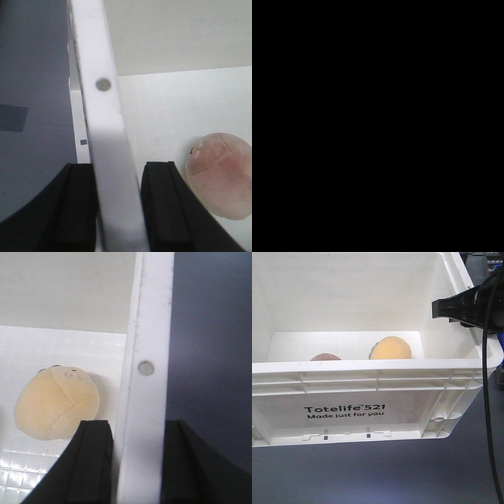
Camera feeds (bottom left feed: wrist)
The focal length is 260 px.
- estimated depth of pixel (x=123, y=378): 0.098 metres
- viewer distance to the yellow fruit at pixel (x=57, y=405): 0.278 metres
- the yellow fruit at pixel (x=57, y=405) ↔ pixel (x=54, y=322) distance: 0.116 metres
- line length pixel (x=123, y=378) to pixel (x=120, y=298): 0.181 metres
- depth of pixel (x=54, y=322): 0.334 metres
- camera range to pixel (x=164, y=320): 0.103 metres
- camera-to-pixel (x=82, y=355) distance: 0.327 metres
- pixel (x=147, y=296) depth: 0.106 metres
